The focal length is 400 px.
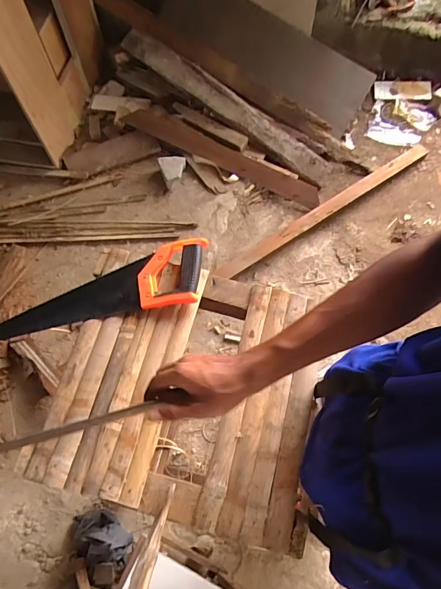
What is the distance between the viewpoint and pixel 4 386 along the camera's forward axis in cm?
136.9

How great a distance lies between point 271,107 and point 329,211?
1.708 feet

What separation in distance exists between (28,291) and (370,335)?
1433 millimetres

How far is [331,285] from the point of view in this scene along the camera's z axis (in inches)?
62.03

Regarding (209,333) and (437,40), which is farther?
(437,40)

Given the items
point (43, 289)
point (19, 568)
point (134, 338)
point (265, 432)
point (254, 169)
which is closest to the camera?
point (265, 432)

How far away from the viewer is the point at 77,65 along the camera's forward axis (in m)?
1.89

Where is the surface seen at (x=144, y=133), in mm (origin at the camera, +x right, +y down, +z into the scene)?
(-319, -673, 1785)

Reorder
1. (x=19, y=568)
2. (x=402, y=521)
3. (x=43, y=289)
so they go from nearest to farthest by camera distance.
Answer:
(x=402, y=521) < (x=19, y=568) < (x=43, y=289)

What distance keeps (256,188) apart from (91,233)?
28.05 inches

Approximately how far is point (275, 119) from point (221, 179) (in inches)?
13.17

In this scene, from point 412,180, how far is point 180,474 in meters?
1.54

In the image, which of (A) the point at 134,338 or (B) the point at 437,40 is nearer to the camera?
(A) the point at 134,338

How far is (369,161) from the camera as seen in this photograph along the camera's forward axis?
5.930 ft

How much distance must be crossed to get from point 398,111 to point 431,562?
2.04 m

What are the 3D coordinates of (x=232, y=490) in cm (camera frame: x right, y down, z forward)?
(1.8, 29.6, 56.7)

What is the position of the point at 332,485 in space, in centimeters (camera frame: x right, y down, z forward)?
(13.5, 23.2, 45.4)

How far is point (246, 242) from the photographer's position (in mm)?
1665

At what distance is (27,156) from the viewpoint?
5.883 ft

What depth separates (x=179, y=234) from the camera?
1655 mm

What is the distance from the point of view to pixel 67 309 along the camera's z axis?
69.8 centimetres

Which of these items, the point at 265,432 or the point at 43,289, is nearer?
the point at 265,432

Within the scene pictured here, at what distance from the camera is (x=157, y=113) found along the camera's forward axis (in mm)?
1789
